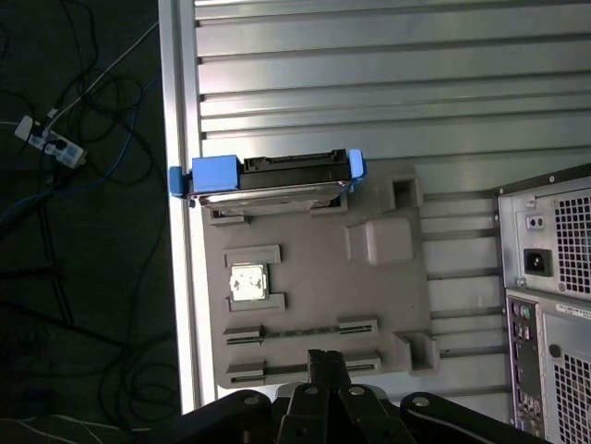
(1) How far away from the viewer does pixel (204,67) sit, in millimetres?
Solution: Approximately 376 mm.
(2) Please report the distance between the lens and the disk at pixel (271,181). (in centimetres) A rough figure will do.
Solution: About 22 cm from the camera.
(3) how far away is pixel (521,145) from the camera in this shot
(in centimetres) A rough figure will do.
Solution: 38 cm or so.
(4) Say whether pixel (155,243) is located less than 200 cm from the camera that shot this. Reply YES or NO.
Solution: YES
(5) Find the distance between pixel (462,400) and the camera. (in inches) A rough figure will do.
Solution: It's about 14 in away.
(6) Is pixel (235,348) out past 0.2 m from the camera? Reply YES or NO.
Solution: YES
